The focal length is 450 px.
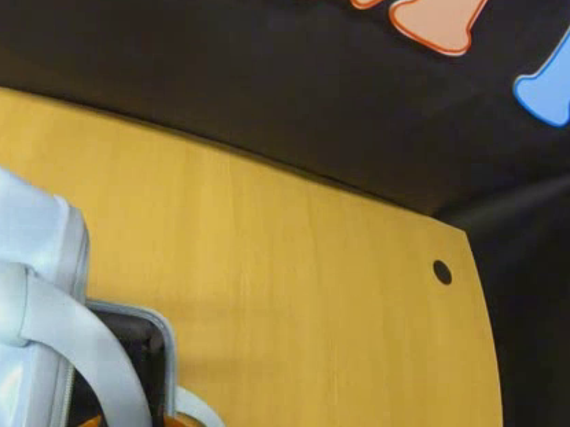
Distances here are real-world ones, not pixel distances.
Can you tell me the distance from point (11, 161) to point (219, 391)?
39.8 centimetres

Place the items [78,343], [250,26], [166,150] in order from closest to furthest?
1. [78,343]
2. [250,26]
3. [166,150]

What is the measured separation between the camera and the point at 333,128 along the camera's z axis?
632mm

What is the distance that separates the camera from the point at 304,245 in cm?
62.6

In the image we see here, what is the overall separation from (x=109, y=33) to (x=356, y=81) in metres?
0.32

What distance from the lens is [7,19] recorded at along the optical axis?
1.331 feet

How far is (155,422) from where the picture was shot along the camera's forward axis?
0.11 metres

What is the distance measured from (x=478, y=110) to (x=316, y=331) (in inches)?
17.12

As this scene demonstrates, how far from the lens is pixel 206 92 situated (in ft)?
1.82

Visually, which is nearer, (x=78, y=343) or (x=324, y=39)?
(x=78, y=343)

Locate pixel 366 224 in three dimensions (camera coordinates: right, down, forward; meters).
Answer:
(0.138, 0.019, 0.734)

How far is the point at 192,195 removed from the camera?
0.57 m

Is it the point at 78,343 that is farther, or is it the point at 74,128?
the point at 74,128

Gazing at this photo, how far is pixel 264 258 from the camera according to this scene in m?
0.57

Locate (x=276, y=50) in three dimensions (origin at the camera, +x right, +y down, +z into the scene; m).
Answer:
(0.002, -0.224, 0.506)

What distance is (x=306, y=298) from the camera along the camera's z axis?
571 millimetres

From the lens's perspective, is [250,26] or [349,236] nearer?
[250,26]

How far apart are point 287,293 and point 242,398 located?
0.555 ft

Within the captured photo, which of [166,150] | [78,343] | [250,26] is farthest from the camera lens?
[166,150]

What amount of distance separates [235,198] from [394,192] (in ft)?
1.03

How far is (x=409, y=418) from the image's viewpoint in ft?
1.82

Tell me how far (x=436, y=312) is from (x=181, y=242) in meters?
0.46

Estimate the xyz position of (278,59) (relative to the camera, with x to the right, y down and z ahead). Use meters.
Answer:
(0.003, -0.215, 0.520)
